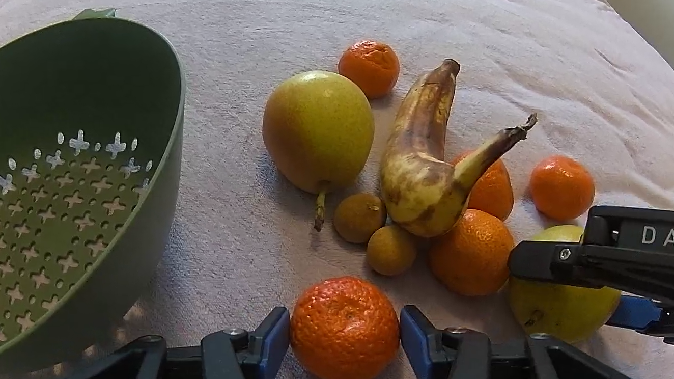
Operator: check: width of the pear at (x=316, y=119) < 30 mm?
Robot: no
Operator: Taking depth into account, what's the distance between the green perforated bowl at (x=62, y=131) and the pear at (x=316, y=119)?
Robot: 177 mm
